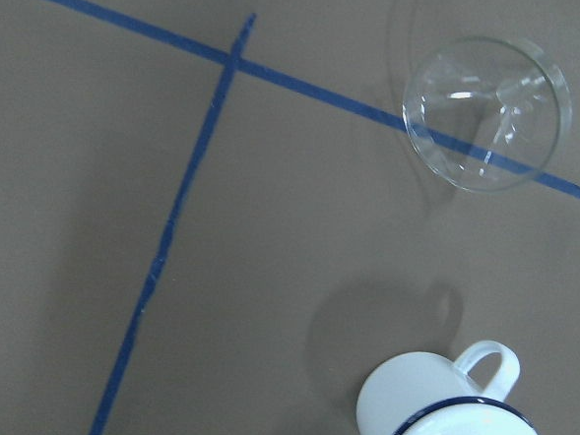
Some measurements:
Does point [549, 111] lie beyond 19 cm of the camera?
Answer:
yes
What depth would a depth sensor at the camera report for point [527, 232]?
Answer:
~36.7 cm
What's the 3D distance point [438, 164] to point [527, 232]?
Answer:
~9.2 cm
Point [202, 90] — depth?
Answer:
~34.9 cm
